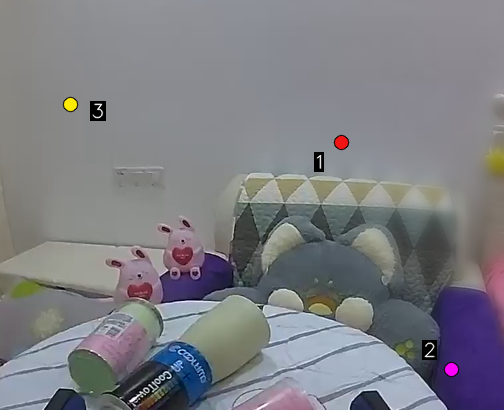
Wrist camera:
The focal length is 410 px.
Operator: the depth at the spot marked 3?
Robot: 1.63m, roughly.
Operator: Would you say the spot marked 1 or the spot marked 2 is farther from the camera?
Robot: The spot marked 1 is further away.
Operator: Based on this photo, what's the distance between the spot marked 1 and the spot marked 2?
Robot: Best guess: 0.78m.
